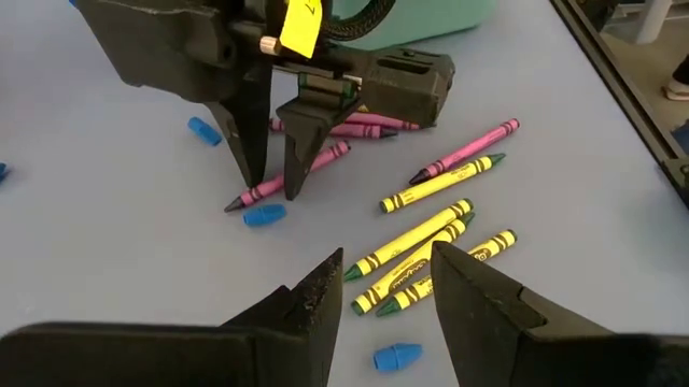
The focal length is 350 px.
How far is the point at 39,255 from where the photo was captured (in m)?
0.212

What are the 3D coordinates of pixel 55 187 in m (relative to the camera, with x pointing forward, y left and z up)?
(0.237, 0.201, 0.007)

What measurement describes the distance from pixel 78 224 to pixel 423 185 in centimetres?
22.3

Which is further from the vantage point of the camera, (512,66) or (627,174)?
(512,66)

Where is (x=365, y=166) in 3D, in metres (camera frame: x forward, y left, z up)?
(0.236, -0.012, 0.021)

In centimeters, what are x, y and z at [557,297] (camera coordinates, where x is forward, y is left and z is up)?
(18.8, -11.4, -5.5)

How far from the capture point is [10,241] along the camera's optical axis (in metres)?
0.218

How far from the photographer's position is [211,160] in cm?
24.4

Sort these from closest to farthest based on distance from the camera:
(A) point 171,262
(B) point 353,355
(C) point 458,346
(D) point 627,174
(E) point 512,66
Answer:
(C) point 458,346 < (B) point 353,355 < (A) point 171,262 < (D) point 627,174 < (E) point 512,66

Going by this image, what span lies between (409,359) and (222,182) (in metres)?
0.159

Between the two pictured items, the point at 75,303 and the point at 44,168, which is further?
the point at 44,168

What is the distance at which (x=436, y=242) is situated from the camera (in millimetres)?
105

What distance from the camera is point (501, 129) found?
23.9 cm

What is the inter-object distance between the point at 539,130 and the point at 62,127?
0.358 m

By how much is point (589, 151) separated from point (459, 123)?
0.089 metres

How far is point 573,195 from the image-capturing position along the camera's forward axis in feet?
0.721

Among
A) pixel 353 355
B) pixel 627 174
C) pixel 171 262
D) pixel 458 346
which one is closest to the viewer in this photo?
pixel 458 346

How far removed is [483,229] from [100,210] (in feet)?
0.805

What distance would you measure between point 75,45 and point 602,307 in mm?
454

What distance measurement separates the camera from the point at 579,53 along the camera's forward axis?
11.35 inches

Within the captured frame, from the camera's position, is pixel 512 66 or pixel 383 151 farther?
pixel 512 66

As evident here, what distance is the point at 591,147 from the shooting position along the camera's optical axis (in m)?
0.238

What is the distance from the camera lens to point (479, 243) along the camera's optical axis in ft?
0.672
